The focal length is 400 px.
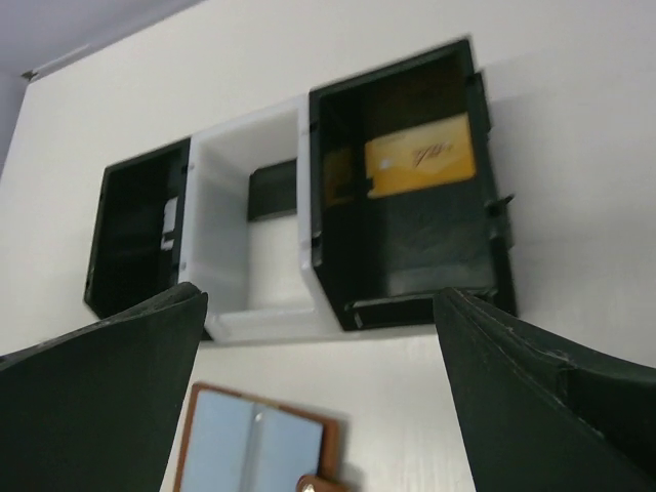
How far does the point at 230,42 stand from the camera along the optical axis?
1.639 ft

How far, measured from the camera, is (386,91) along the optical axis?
0.30m

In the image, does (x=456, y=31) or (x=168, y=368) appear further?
(x=456, y=31)

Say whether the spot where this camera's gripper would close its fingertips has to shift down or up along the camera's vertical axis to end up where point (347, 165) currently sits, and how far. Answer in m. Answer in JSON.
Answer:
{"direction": "up", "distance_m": 0.080}

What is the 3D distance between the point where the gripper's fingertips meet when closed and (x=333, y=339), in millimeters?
191

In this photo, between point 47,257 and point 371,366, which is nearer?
point 371,366

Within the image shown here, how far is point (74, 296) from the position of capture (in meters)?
0.50

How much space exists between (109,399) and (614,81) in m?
0.35

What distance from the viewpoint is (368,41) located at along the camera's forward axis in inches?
15.61

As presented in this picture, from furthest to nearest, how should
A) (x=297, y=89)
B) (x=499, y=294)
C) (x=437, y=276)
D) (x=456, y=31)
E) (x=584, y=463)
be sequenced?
1. (x=297, y=89)
2. (x=456, y=31)
3. (x=437, y=276)
4. (x=499, y=294)
5. (x=584, y=463)

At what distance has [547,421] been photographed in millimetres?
75

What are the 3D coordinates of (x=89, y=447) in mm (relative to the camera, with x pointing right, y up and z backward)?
(-46, -40, -77)

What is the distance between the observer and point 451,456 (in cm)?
26.9

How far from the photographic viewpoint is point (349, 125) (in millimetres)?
330

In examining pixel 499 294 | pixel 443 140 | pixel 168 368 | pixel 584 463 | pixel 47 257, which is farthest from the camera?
pixel 47 257

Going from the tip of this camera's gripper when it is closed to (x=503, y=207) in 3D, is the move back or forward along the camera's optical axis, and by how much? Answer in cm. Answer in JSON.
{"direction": "forward", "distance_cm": 7.4}

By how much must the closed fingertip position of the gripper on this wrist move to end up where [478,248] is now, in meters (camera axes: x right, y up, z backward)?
(0.113, 0.015, -0.141)

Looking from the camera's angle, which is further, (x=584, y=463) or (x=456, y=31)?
(x=456, y=31)

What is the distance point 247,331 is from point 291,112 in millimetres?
180

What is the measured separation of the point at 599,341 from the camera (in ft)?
0.81

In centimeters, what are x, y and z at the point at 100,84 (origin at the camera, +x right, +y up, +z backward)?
(-35.1, 24.7, -62.2)

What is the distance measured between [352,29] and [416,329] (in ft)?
1.01

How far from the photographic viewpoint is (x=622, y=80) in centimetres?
28.2

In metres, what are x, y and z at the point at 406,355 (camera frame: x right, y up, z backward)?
(0.061, -0.084, -0.300)

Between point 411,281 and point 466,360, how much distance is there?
0.19 meters

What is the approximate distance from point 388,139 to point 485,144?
0.12 meters

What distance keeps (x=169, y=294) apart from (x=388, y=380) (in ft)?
0.72
